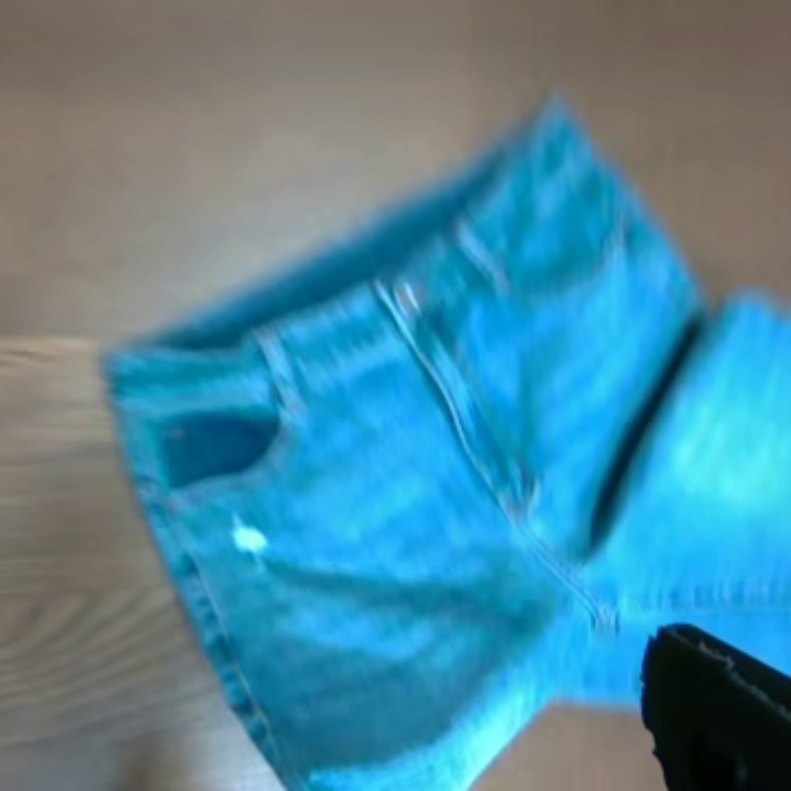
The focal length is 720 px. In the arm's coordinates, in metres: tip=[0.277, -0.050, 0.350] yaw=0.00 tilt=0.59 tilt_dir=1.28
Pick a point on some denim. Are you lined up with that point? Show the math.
Denim: at (488, 464)
Where the gripper would land: (200, 512)
Offset right in the picture ≈ 0.186 m
Offset up in the picture ≈ 0.031 m
Picture right, in the arm's axes = (cos(yaw), sin(yaw)) = (cos(0.00), sin(0.00)) = (1.000, 0.000)
Picture up, in the arm's axes = (-sin(yaw), cos(yaw)) = (0.000, 1.000)
Move = offset right × picture right + offset up × picture up = 0.186 × (1.000, 0.000) + 0.031 × (0.000, 1.000) = (0.186, 0.031) m
Target = tip + move = (0.277, -0.050) + (0.186, 0.031) = (0.463, -0.019) m
Length of the move = √(0.186² + 0.031²) = 0.189 m
Lined up (within 0.02 m)? 0.189 ≥ 0.02, so no
